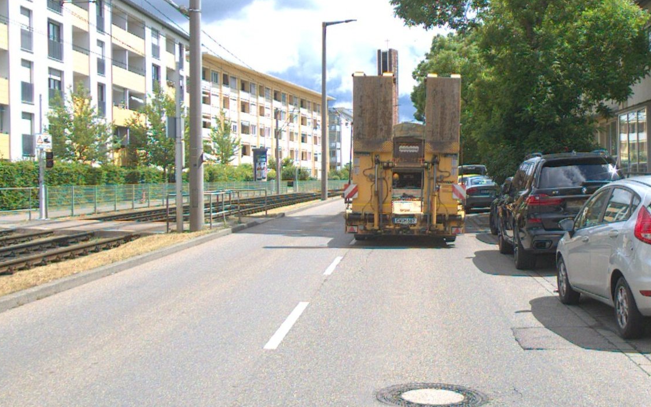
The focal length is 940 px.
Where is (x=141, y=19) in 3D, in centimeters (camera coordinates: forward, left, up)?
(7344, 1402, 1346)

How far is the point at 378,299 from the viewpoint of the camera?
38.0ft

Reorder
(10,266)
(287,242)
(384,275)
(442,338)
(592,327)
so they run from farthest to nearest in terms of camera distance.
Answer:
(287,242), (10,266), (384,275), (592,327), (442,338)

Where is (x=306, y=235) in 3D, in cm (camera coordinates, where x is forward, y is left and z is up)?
(2303, 44, -75)

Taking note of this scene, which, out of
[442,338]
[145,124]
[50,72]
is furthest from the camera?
[145,124]

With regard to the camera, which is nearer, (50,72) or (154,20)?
(50,72)

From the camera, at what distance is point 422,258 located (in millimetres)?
17174

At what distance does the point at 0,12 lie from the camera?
51174 millimetres

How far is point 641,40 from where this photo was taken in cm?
2748

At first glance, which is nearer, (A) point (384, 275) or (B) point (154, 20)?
(A) point (384, 275)

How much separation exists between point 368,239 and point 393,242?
0.79 meters

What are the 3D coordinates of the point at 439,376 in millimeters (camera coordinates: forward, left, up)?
(7197, -875, -1267)

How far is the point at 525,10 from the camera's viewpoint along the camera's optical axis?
26.9 m

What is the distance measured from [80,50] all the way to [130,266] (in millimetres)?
50323

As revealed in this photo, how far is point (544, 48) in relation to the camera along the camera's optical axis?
26568 millimetres

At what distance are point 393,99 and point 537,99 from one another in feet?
31.2

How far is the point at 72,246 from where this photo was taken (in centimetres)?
2302

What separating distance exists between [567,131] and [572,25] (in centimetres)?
637

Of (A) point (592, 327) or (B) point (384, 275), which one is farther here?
(B) point (384, 275)

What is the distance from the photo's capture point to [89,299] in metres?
11.7

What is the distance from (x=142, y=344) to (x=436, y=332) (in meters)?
2.78

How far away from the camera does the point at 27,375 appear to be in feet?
24.8

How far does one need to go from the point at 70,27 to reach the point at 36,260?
43777 mm
